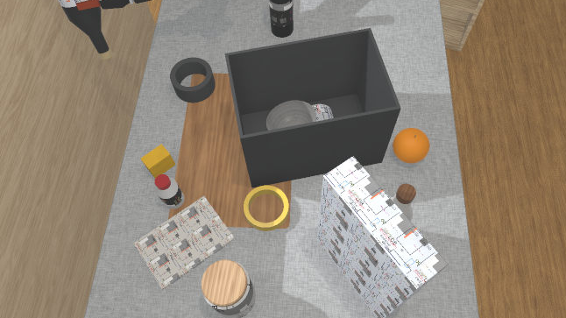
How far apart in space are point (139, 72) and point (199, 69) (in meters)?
0.649

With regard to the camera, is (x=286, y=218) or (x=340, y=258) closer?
(x=340, y=258)

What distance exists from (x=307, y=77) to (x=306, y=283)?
0.446 meters

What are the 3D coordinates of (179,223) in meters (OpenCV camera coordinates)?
(-0.221, 0.138, 0.970)

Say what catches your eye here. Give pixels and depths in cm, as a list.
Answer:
- box [373,240]: 63.4 cm
- jar [228,289]: 77.4 cm

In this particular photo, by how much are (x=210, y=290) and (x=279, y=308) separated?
17.9 cm

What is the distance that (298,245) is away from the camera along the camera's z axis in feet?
3.110

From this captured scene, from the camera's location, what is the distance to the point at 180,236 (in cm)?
95.6

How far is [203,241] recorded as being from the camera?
0.950 m

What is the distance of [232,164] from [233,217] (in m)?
0.130

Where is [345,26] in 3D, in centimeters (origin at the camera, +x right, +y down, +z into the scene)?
(16.8, -35.4, 122.1)

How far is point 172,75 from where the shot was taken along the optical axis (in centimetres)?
110.4

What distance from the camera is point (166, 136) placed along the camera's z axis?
1.083 m

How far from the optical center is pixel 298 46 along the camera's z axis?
3.034ft

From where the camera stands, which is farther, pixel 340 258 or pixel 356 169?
pixel 340 258

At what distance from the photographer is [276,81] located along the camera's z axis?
3.311 feet

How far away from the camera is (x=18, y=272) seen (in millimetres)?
1027
